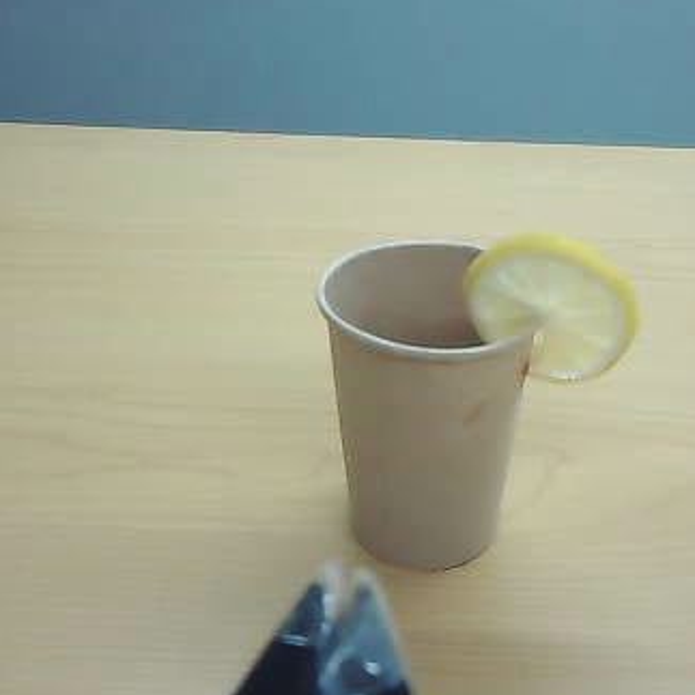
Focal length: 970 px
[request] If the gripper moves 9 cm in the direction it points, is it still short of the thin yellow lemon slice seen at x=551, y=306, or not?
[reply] yep
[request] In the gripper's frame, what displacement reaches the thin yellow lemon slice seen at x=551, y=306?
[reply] 4.4 cm right / 8.1 cm down / 18.0 cm forward
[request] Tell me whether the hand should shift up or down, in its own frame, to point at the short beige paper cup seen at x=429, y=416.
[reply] down
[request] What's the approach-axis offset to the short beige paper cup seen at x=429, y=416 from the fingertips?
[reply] 16.4 cm
